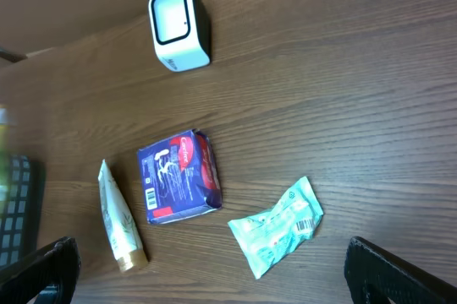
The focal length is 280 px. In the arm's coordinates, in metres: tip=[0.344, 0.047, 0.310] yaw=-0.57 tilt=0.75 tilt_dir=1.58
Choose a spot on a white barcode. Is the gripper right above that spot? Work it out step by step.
White barcode: pixel (150, 192)
Where the gripper would land: (316, 215)
Gap right in the picture ≈ -0.250 m
Gap up in the picture ≈ 0.030 m
Picture right, in the arm's axes = (cos(yaw), sin(yaw)) = (cos(-0.57), sin(-0.57)) = (0.842, -0.540)
Picture up, in the arm's axes = (-sin(yaw), cos(yaw)) = (0.540, 0.842)
Move = gap right × picture right + gap up × picture up = -0.250 × (0.842, -0.540) + 0.030 × (0.540, 0.842) = (-0.194, 0.160) m
New position = tip + move = (0.344, 0.047) + (-0.194, 0.160) = (0.150, 0.207) m
Length of the move = √((-0.194)² + 0.160²) = 0.251 m
Lined up (within 0.02 m)? 0.251 ≥ 0.02, so no
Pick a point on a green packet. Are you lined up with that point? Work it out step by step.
Green packet: pixel (270, 232)
Where the gripper would land: (316, 215)
Gap right in the picture ≈ -0.060 m
Gap up in the picture ≈ -0.024 m
Picture right, in the arm's axes = (cos(yaw), sin(yaw)) = (cos(-0.57), sin(-0.57)) = (0.842, -0.540)
Picture up, in the arm's axes = (-sin(yaw), cos(yaw)) = (0.540, 0.842)
Move = gap right × picture right + gap up × picture up = -0.060 × (0.842, -0.540) + (-0.024) × (0.540, 0.842) = (-0.063, 0.012) m
New position = tip + move = (0.344, 0.047) + (-0.063, 0.012) = (0.281, 0.059) m
Length of the move = √((-0.063)² + 0.012²) = 0.064 m
Lined up (within 0.02 m)? 0.064 ≥ 0.02, so no
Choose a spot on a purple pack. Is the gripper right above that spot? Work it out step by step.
Purple pack: pixel (176, 161)
Where the gripper would land: (316, 215)
Gap right in the picture ≈ -0.195 m
Gap up in the picture ≈ 0.078 m
Picture right, in the arm's axes = (cos(yaw), sin(yaw)) = (cos(-0.57), sin(-0.57)) = (0.842, -0.540)
Picture up, in the arm's axes = (-sin(yaw), cos(yaw)) = (0.540, 0.842)
Move = gap right × picture right + gap up × picture up = -0.195 × (0.842, -0.540) + 0.078 × (0.540, 0.842) = (-0.122, 0.171) m
New position = tip + move = (0.344, 0.047) + (-0.122, 0.171) = (0.222, 0.218) m
Length of the move = √((-0.122)² + 0.171²) = 0.210 m
Lined up (within 0.02 m)? 0.210 ≥ 0.02, so no
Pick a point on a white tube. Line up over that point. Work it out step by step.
White tube: pixel (122, 231)
Where the gripper would land: (316, 215)
Gap right in the picture ≈ -0.319 m
Gap up in the picture ≈ -0.037 m
Picture right, in the arm's axes = (cos(yaw), sin(yaw)) = (cos(-0.57), sin(-0.57)) = (0.842, -0.540)
Picture up, in the arm's axes = (-sin(yaw), cos(yaw)) = (0.540, 0.842)
Move = gap right × picture right + gap up × picture up = -0.319 × (0.842, -0.540) + (-0.037) × (0.540, 0.842) = (-0.289, 0.141) m
New position = tip + move = (0.344, 0.047) + (-0.289, 0.141) = (0.055, 0.188) m
Length of the move = √((-0.289)² + 0.141²) = 0.322 m
Already lined up (within 0.02 m)? 0.322 ≥ 0.02, so no
